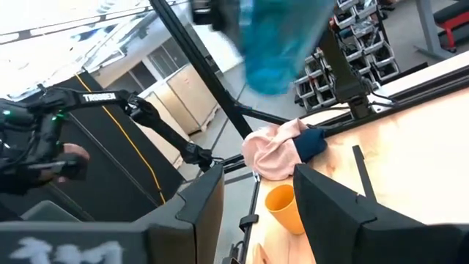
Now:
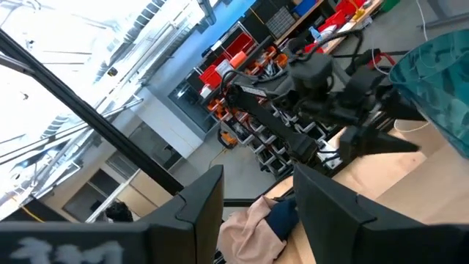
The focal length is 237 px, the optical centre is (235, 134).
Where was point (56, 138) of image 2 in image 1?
[106, 18]
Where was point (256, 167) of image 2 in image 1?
[291, 99]
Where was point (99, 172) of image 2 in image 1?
[140, 64]
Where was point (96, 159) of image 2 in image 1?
[139, 51]
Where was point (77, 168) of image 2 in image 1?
[121, 55]
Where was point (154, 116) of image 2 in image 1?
hidden
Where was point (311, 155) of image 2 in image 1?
[358, 95]
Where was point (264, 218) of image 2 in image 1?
[292, 138]
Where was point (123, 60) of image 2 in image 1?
out of view
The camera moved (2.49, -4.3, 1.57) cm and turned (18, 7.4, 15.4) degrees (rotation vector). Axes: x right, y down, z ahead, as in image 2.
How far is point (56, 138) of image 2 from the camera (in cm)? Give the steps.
In image 1: (106, 18)
Lens distortion: small
Without the rotation = (106, 18) rotated by (-18, -7.4, -15.4) degrees = (58, 135)
Parallax in y = 135 − 138 = -3 px, too small to triangulate
Estimated depth ≈ 376.2 cm
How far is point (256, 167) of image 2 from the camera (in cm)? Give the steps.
In image 1: (291, 99)
Lens distortion: small
Without the rotation = (291, 99) rotated by (-18, -7.4, -15.4) degrees = (258, 164)
Parallax in y = 164 − 167 = -3 px, too small to triangulate
Estimated depth ≈ 345.4 cm
